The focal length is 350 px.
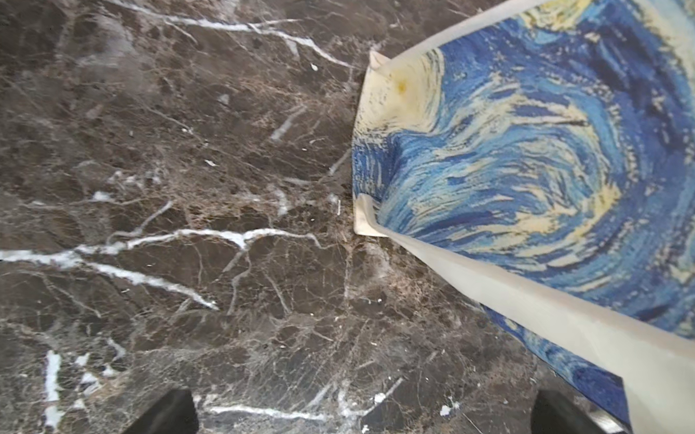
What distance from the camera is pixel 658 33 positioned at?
13.2 cm

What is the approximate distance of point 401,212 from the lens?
0.25 meters

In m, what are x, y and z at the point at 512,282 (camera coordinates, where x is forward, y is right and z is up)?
(0.167, 0.081, -0.030)

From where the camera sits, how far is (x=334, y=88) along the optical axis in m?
0.31

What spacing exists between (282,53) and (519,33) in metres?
0.19

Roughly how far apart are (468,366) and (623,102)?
23.9cm

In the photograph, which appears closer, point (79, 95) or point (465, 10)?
point (79, 95)

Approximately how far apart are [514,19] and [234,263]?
0.746ft

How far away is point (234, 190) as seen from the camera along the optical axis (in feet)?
0.87

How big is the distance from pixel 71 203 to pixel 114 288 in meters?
0.06

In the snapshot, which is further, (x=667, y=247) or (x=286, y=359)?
(x=286, y=359)

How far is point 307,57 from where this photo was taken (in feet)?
1.00

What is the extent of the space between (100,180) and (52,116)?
1.88 inches

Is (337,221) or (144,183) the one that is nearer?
(144,183)

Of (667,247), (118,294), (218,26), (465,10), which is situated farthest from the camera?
(465,10)

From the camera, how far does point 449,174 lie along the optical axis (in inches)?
9.14

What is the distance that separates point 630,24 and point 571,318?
0.391ft

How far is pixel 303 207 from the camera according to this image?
0.28 m

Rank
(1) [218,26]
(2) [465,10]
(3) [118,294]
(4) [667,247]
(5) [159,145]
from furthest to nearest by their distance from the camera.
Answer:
(2) [465,10] → (1) [218,26] → (5) [159,145] → (3) [118,294] → (4) [667,247]

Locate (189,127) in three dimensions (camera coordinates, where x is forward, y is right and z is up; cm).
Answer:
(26.1, -11.5, 6.1)

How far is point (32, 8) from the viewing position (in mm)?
239

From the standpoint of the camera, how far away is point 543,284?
153 millimetres

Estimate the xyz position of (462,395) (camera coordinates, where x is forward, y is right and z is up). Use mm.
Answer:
(303, 102, -147)
